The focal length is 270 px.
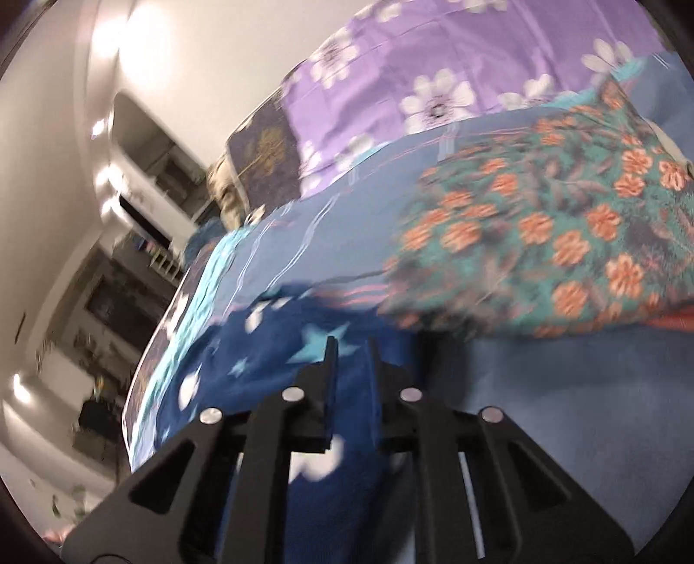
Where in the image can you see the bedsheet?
(585, 412)

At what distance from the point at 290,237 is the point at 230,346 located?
367 millimetres

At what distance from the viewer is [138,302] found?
395.7 centimetres

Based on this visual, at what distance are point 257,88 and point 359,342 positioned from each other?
4.535ft

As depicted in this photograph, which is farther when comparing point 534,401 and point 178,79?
point 178,79

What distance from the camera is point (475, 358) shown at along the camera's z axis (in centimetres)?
15.3

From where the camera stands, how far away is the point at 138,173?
234.6 centimetres

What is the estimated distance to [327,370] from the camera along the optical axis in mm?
92

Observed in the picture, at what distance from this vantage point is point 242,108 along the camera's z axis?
1.18m

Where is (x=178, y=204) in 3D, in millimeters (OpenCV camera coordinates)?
(-2603, -1114, 3415)

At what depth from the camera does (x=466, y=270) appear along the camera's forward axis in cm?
13.7

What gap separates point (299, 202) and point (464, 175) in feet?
2.56

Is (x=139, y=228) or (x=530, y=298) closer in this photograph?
(x=530, y=298)

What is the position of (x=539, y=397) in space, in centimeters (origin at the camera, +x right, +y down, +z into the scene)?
(10.6, 6.7, 10.8)

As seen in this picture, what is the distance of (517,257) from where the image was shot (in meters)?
0.12

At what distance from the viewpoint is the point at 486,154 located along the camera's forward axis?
6.91 inches

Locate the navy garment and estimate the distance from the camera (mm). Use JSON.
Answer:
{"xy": [268, 346], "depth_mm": 252}

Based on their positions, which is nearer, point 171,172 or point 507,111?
point 507,111

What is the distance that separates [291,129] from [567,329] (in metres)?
1.18
